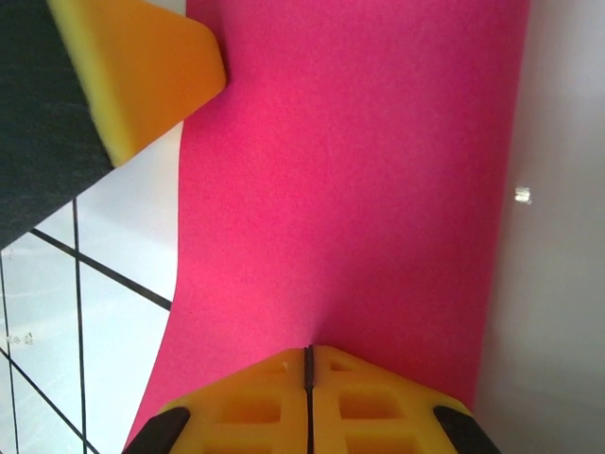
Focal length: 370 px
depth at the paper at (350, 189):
8 centimeters
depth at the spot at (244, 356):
11 centimeters
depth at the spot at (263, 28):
9 centimeters
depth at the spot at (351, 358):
8 centimeters
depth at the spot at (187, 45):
9 centimeters
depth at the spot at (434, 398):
7 centimeters
